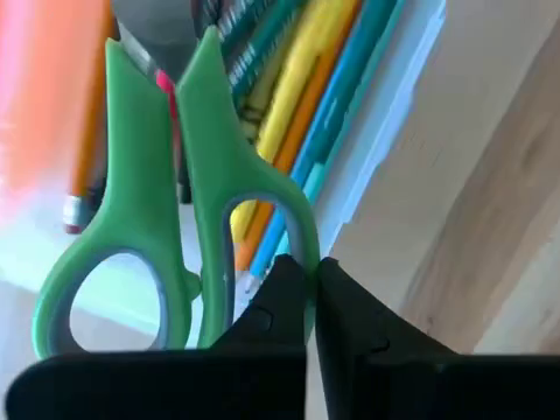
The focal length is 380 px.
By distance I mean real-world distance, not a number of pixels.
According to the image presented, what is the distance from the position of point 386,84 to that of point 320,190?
0.052m

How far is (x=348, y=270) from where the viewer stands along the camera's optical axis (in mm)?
177

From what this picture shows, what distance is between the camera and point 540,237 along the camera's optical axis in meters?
0.166

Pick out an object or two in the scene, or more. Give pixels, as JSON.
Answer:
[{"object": "green-handled scissors", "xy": [167, 198]}]

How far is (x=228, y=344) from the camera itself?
0.060m

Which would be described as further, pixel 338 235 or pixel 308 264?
pixel 338 235

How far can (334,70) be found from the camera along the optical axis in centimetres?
14.1

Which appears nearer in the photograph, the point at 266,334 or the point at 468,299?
the point at 266,334

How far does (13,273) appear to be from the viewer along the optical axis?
188 millimetres

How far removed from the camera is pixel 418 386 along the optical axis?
0.042 m

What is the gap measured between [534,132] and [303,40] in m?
0.103

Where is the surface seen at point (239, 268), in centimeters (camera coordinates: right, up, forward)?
(-1.8, -2.6, 16.9)

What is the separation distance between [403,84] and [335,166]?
0.043 metres

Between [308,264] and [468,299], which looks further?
[468,299]

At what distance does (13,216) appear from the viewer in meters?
0.172

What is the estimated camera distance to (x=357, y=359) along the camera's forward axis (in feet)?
0.203

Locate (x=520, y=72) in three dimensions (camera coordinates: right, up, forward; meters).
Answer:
(0.097, 0.055, 0.150)

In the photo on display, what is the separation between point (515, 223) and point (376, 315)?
0.421 ft
